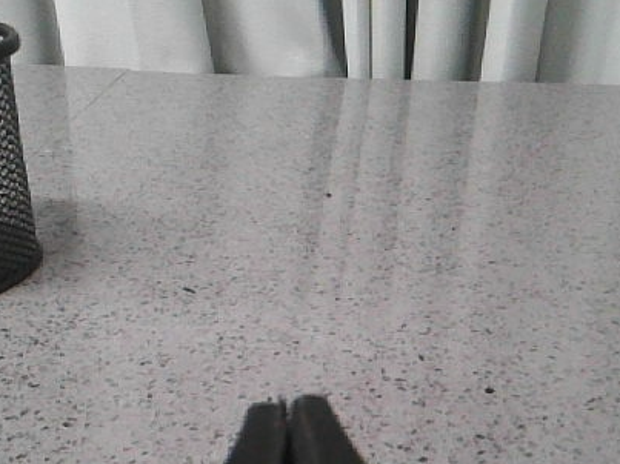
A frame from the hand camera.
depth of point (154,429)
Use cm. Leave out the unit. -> 23.3
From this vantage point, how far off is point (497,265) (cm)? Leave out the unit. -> 33.8
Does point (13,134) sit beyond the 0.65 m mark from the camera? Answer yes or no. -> No
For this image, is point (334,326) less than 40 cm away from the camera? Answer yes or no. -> Yes
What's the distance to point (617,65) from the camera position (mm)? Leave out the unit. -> 625
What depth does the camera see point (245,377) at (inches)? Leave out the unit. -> 10.2
